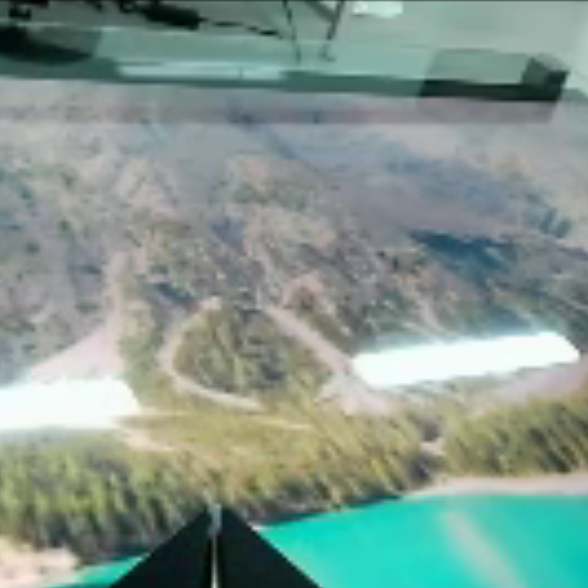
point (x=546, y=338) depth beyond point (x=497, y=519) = 8 in.
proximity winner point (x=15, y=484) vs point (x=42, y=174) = Point (x=15, y=484).
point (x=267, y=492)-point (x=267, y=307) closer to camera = Point (x=267, y=492).
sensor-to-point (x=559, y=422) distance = 29 in.
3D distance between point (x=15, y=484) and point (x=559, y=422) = 15 in.
